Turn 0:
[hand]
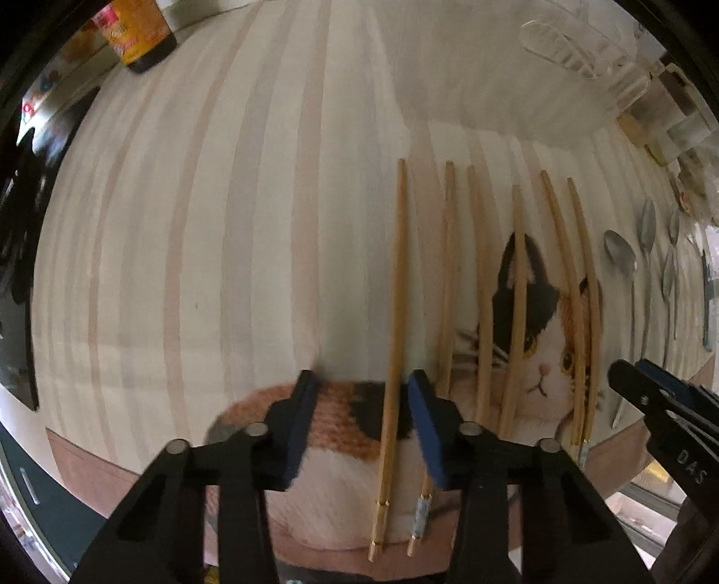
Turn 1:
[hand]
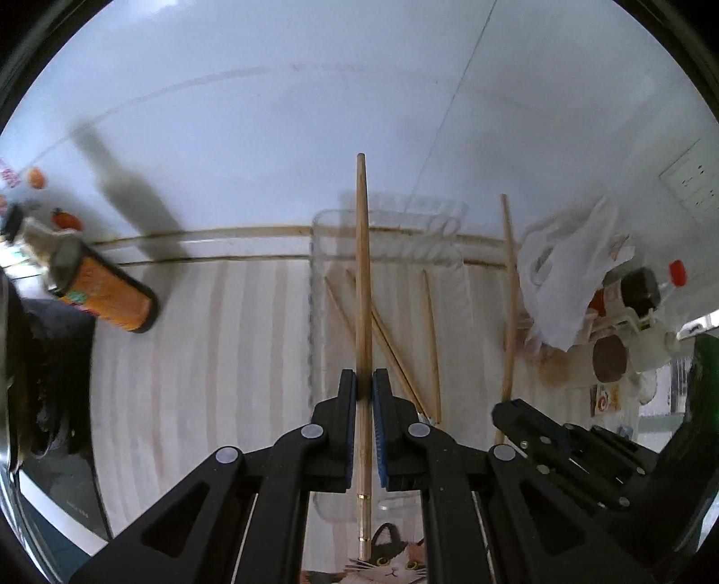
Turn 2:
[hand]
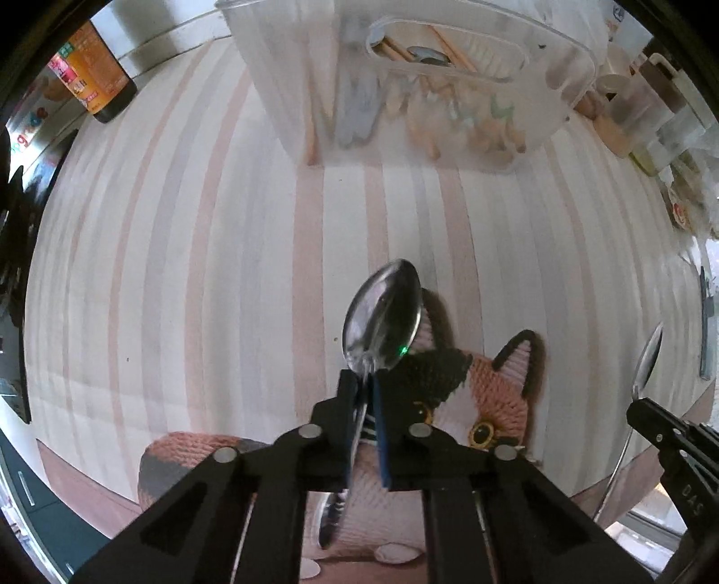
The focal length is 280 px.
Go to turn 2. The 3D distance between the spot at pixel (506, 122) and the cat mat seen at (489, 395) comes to 14.1cm.
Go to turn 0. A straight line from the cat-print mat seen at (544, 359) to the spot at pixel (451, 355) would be 6.0cm long.
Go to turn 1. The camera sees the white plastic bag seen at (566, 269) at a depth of 21.8cm.
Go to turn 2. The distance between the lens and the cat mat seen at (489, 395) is 12.6cm.
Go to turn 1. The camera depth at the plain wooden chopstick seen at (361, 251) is 13.2cm.
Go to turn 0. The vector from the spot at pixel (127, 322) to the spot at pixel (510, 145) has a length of 28.0cm.
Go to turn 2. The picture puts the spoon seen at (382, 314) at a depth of 11.4cm.
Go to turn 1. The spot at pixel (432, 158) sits 19.7cm from the camera.
